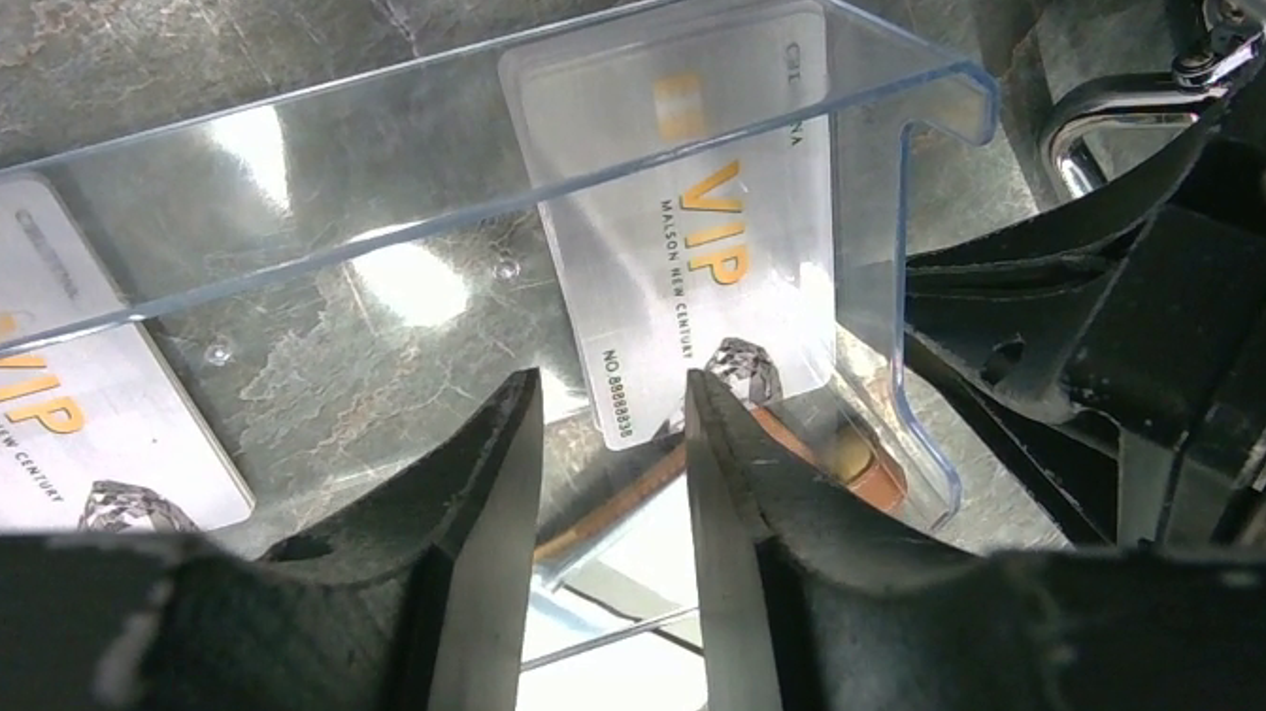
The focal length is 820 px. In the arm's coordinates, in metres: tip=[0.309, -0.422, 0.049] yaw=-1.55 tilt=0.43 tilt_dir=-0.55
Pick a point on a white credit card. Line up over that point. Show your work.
White credit card: pixel (46, 442)
Where the gripper would land: (590, 335)
Error right in the image ≈ -0.110 m
Error up in the image ≈ -0.021 m
Image right, in the arm's axes = (cos(yaw), sin(yaw)) = (cos(-1.55), sin(-1.55)) = (0.021, -1.000)
Image up, in the arm's axes = (-sin(yaw), cos(yaw)) = (1.000, 0.021)
Move = error right * image right + error up * image up = -0.110 * (0.021, -1.000) + (-0.021) * (1.000, 0.021) = (-0.023, 0.110) m
Goal = tip + move = (0.309, -0.422) + (-0.023, 0.110) = (0.286, -0.312) m
Length of the move = sqrt((-0.023)^2 + 0.110^2) = 0.112 m
Lined up already (within 0.02 m)? 0.112 >= 0.02, so no
